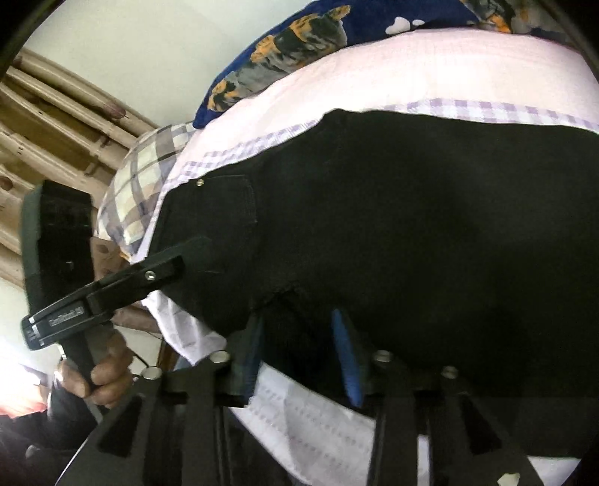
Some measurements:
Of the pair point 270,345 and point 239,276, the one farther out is point 239,276.
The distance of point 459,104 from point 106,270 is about 49.8 inches.
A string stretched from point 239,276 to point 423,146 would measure 7.6 inches.
